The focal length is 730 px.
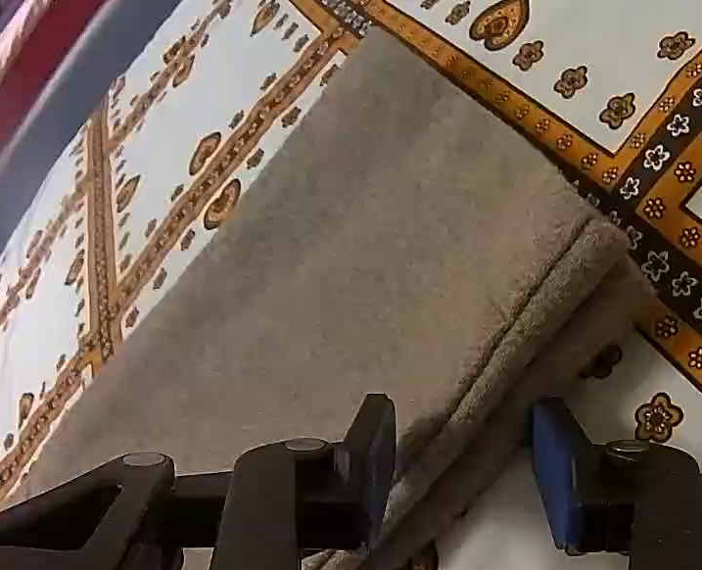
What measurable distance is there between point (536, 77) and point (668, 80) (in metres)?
0.05

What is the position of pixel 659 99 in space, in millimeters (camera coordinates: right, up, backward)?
(84, 51, -183)

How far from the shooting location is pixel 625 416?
15.4 cm

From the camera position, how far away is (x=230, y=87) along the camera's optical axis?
0.40 m

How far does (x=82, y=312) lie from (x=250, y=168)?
160mm

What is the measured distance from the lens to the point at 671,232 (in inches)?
6.49

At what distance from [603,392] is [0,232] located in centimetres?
123.7

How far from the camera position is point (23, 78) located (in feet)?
3.65

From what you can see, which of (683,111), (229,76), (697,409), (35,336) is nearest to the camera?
(697,409)

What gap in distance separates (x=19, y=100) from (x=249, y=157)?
986 millimetres

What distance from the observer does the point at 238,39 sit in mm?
427

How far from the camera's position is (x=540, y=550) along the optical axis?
15.4 cm

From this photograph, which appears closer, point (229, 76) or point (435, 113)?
point (435, 113)

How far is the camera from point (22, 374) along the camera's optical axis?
45.9 centimetres

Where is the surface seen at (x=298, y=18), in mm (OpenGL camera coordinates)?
(-31, 142, -375)

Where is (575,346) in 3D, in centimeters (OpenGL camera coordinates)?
(4.6, -1.3, -14.7)

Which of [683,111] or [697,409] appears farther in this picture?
[683,111]

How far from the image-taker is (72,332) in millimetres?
416

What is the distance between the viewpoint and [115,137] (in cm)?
53.2

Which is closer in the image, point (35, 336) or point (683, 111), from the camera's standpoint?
point (683, 111)

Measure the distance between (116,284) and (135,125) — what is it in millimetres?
164

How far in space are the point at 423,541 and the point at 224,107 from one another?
28.9cm

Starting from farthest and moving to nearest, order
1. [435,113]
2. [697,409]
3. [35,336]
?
1. [35,336]
2. [435,113]
3. [697,409]
